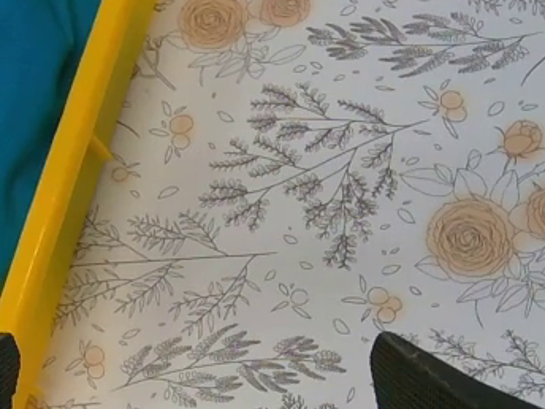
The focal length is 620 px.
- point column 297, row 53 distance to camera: 13.6 inches
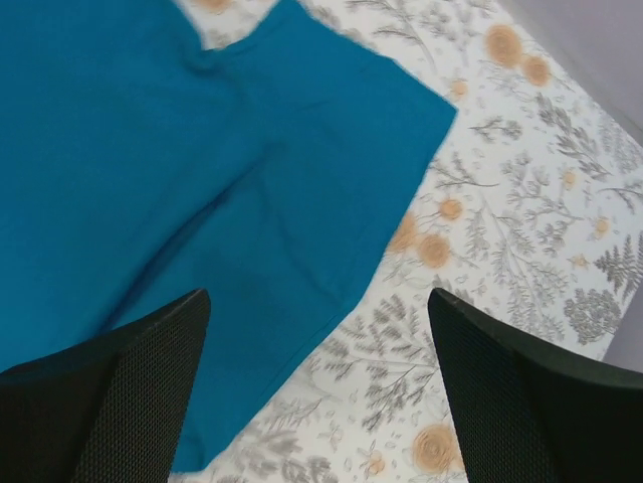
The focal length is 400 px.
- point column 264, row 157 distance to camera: 11.3 inches
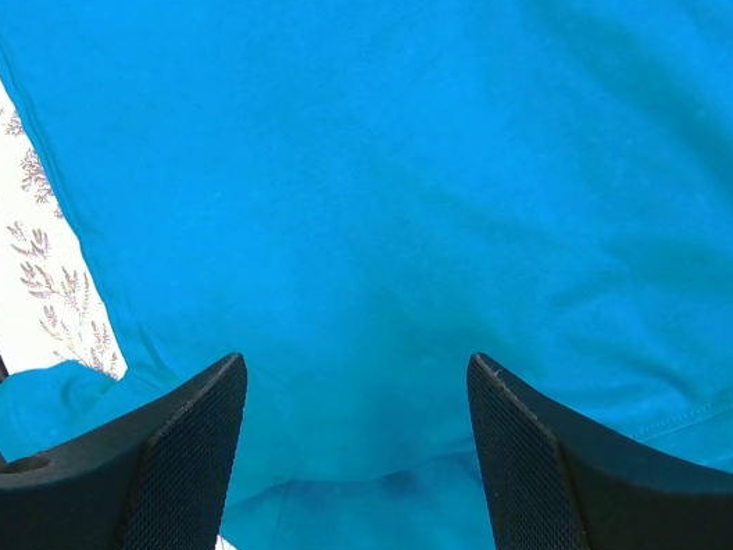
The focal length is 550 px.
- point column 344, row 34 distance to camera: 9.8 inches
